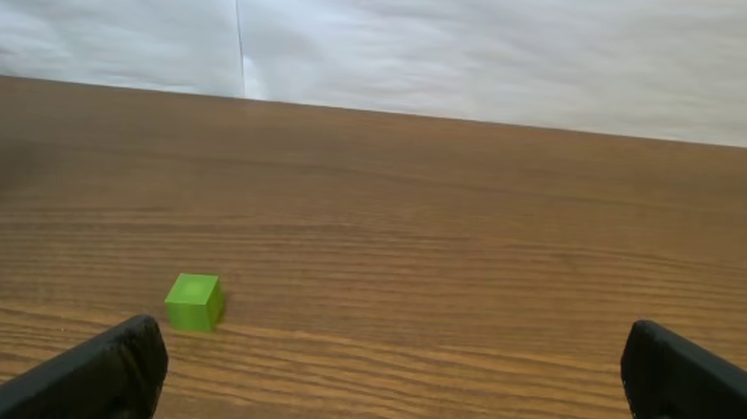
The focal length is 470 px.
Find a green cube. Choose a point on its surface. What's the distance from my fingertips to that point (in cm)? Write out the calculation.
Where the fingertips would meet: pixel (392, 344), depth ≈ 9.9 cm
Green cube: pixel (195, 301), depth ≈ 29.7 cm
Forward = object depth - fingertip depth = 29.7 - 9.9 = 19.8 cm
Right of the fingertips ≈ -12.5 cm
Down from the fingertips ≈ 3.3 cm
Distance = √(forward² + right² + down²) = √(19.8² + (-12.5)² + 3.3²) = 23.6 cm
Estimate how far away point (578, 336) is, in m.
0.329
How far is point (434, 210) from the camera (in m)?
0.447
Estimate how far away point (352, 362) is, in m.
0.294
